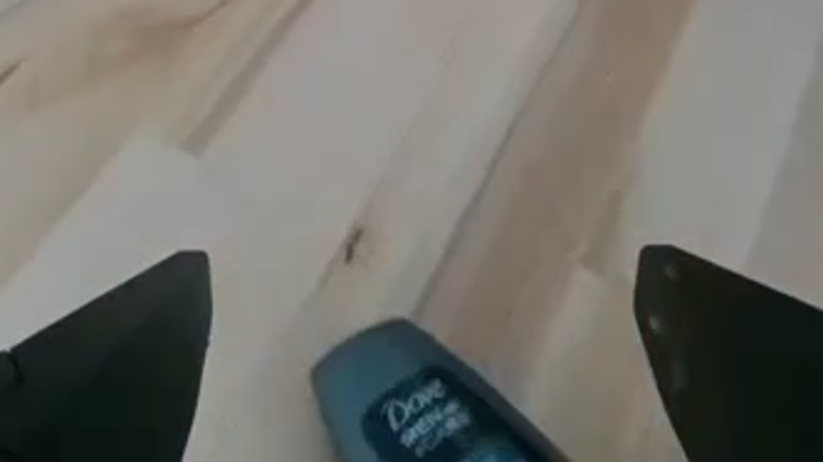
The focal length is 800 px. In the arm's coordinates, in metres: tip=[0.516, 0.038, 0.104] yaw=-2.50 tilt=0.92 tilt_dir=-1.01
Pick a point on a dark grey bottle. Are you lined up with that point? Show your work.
Dark grey bottle: at (446, 455)
Going straight down, the gripper lands at: (371, 413)
Gap right in the picture ≈ 0.015 m
Gap up in the picture ≈ -0.010 m
Picture right, in the arm's axes = (cos(yaw), sin(yaw)) = (cos(-2.50), sin(-2.50)) = (-0.801, -0.598)
Picture up, in the arm's axes = (-sin(yaw), cos(yaw)) = (0.598, -0.801)
Move = gap right × picture right + gap up × picture up = 0.015 × (-0.801, -0.598) + (-0.010) × (0.598, -0.801) = (-0.018, -0.001) m
New position = tip + move = (0.516, 0.038) + (-0.018, -0.001) = (0.498, 0.037) m
Distance to move = √((-0.018)² + (-0.001)²) = 0.018 m
Lined up (within 0.02 m)? 0.018 < 0.02, so yes
